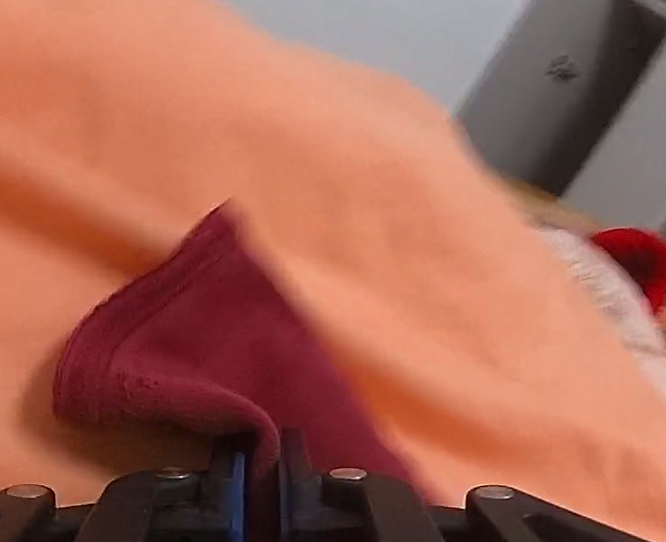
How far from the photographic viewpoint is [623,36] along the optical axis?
1908mm

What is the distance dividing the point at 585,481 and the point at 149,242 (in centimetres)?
22.0

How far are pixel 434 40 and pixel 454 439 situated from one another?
1.494 m

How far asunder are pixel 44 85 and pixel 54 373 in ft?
0.338

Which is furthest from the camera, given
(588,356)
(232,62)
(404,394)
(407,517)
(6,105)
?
(588,356)

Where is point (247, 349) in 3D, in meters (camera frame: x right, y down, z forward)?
(-0.020, 0.019, 0.158)

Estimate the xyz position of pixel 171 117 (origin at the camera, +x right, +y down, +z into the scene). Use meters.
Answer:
(-0.060, -0.058, 0.245)

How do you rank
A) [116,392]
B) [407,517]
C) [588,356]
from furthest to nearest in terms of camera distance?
[588,356]
[116,392]
[407,517]

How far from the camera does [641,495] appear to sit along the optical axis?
0.302 metres

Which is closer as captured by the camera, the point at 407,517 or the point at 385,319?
the point at 407,517

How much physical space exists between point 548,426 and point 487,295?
0.249 ft

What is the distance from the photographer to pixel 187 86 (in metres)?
0.258

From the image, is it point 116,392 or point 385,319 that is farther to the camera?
point 385,319

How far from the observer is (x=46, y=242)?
194mm

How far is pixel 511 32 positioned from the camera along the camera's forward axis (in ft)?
5.529

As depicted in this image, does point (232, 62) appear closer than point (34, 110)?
No

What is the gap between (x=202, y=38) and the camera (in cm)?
28.9

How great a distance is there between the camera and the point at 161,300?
0.543ft

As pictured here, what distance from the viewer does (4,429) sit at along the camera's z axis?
0.142 metres

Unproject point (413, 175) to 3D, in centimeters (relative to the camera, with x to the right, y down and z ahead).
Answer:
(4.1, -4.8, 33.6)

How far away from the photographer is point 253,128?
27.2 cm

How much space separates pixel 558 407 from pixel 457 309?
0.223ft

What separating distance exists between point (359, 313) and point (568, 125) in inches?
78.94
